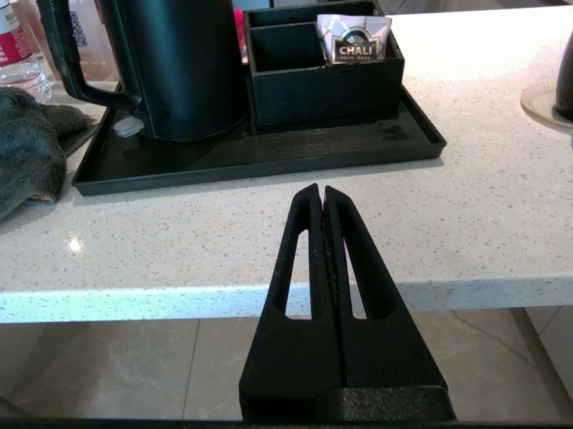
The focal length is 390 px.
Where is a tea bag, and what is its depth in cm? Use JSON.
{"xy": [355, 34], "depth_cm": 42.0}
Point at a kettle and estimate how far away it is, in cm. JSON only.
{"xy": [172, 36], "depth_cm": 34.9}
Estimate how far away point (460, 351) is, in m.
1.07
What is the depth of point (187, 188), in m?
0.37
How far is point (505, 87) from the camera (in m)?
0.48
